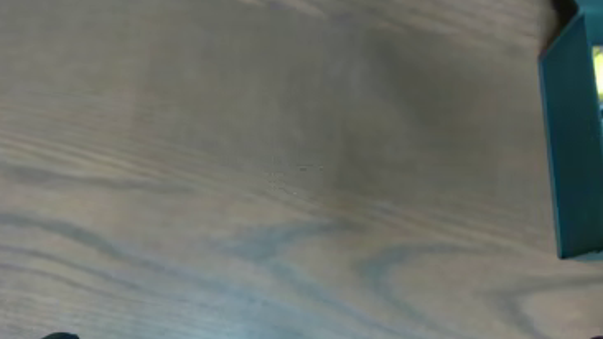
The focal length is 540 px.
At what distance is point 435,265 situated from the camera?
425mm

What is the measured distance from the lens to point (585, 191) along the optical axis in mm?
383

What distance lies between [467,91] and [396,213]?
0.419ft

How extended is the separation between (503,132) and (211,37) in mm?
270

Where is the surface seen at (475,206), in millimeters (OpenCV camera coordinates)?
(144, 31, 438)

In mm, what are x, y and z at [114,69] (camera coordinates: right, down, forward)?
(-164, -87, 478)

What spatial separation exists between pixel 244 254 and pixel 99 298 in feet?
0.386

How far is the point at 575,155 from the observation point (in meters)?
0.399

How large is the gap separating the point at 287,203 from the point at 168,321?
0.429 feet

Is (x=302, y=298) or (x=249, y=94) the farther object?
(x=249, y=94)

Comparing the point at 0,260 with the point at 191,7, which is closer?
the point at 0,260

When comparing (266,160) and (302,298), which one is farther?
(266,160)

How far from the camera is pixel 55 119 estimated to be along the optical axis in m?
0.467

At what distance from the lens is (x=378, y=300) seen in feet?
1.375

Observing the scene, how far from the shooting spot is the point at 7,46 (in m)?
0.486

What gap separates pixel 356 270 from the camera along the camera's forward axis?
16.77 inches

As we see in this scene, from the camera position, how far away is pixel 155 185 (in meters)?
0.449

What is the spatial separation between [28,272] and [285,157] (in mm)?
224

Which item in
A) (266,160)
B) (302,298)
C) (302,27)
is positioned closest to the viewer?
(302,298)

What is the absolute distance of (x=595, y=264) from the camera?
42.2 centimetres

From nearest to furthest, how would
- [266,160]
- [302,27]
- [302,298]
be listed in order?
[302,298]
[266,160]
[302,27]

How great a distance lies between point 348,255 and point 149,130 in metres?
0.199

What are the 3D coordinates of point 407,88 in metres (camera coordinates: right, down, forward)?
(0.094, -0.072, 0.467)
